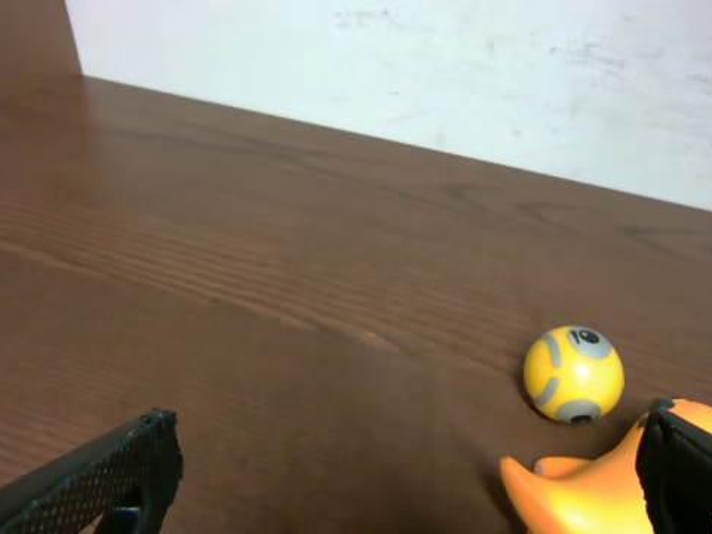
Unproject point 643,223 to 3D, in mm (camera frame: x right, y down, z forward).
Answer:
(321, -49, 509)

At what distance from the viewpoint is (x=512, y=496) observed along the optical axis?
7.85 inches

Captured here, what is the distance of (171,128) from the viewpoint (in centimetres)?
59.3

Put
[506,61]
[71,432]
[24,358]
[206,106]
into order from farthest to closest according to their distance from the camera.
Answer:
[206,106], [506,61], [24,358], [71,432]

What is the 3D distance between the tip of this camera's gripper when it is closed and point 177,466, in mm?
46

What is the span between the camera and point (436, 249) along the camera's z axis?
434 mm

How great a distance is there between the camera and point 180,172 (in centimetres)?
50.8

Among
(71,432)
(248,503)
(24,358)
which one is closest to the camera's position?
(248,503)

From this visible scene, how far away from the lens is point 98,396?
0.29 meters

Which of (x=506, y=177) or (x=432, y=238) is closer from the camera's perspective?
(x=432, y=238)

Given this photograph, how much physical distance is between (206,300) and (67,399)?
0.10m

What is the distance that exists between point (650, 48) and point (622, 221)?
18.6 centimetres

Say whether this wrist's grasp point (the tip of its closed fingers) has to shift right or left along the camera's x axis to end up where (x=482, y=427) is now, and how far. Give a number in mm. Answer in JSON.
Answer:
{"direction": "right", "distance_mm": 69}

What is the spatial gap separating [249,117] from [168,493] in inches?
23.76

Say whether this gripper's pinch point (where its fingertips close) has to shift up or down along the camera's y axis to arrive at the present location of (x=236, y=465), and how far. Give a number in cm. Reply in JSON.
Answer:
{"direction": "down", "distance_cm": 7.0}

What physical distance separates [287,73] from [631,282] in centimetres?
47.1

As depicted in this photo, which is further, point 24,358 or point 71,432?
point 24,358

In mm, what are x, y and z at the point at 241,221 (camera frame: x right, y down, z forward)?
(-102, -41, 444)

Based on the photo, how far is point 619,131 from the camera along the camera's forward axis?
1.762 feet

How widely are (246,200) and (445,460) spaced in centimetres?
30.9

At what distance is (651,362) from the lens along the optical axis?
13.36 inches

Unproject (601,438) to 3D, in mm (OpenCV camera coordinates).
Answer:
(152, 106, 284)

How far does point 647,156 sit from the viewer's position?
1.776 ft

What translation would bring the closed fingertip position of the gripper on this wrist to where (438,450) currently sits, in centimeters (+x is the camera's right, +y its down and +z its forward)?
(3.9, 7.1, 17.7)

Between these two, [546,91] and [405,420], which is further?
[546,91]

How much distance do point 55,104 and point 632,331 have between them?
68.3cm

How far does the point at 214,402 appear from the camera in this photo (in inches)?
11.39
